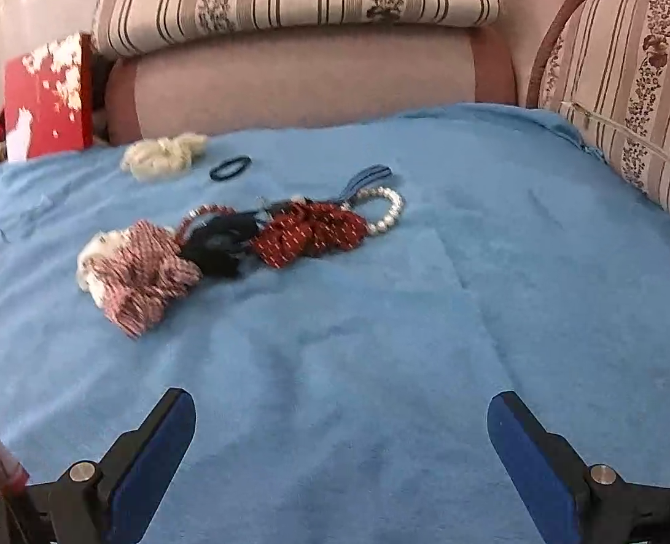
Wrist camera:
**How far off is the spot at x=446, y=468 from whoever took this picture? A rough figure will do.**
Around 17 cm.

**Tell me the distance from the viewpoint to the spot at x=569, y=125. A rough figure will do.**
Close to 51 cm.

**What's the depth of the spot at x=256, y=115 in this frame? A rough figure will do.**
Close to 61 cm.

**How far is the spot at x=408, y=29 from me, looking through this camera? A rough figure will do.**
Depth: 56 cm.

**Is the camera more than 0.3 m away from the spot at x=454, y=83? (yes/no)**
yes

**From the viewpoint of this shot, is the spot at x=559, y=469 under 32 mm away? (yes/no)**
no

